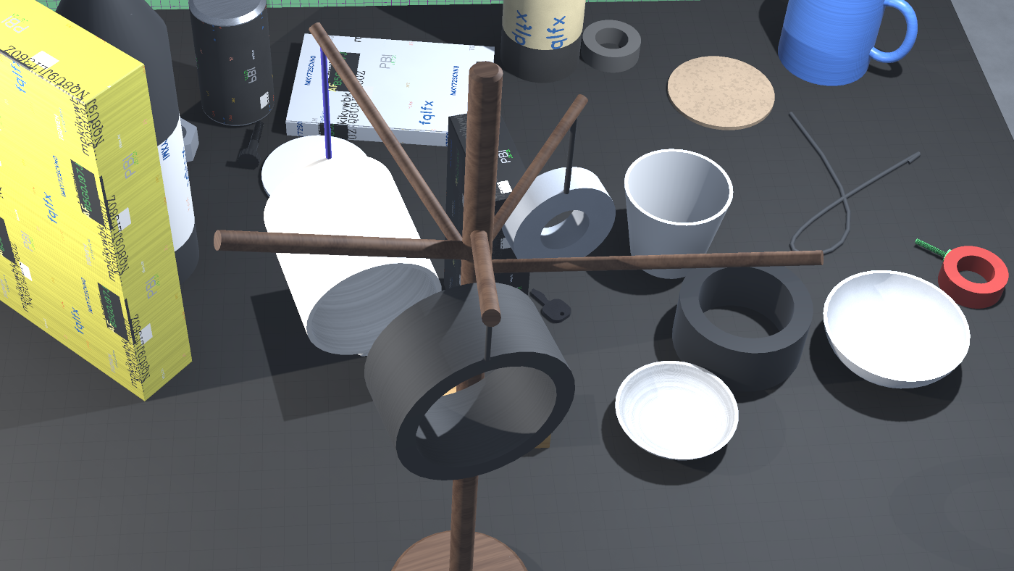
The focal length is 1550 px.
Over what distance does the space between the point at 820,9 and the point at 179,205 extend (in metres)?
0.614

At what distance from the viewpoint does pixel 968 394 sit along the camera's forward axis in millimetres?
1235

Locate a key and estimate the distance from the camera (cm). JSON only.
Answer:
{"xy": [552, 307], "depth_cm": 127.1}

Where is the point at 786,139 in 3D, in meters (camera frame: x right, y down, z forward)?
(0.258, -0.135, 1.427)

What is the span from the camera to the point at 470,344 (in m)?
0.744

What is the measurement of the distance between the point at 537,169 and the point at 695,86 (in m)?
0.658

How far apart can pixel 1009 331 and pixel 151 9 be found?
2.403ft

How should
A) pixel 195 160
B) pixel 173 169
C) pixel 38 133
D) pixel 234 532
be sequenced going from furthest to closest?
pixel 195 160, pixel 173 169, pixel 234 532, pixel 38 133

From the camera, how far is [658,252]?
1274 mm

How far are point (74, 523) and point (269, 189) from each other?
35.9cm

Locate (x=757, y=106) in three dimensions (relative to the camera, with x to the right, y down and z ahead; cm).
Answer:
(23.5, -16.7, 145.0)

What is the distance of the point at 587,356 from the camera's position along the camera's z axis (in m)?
1.242

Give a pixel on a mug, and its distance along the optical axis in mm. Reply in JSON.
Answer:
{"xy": [838, 38], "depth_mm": 1439}

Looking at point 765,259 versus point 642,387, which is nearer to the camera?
point 765,259

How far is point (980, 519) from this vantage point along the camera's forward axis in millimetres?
1155

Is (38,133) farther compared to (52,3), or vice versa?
(52,3)

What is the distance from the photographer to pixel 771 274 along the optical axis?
1.247m

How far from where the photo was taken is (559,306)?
1272mm

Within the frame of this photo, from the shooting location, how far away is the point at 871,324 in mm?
1275
